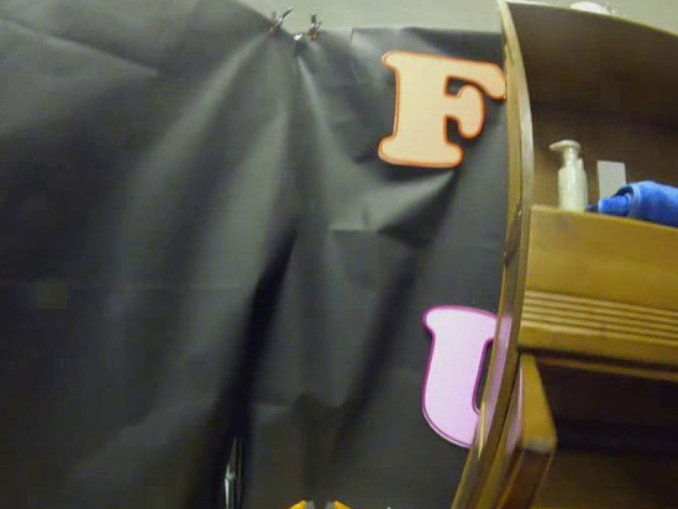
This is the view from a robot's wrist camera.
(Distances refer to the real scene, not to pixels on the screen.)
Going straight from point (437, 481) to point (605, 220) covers 65.2 cm.
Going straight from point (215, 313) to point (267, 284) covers 12.8 cm.
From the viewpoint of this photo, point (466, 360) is 66.0 cm away.
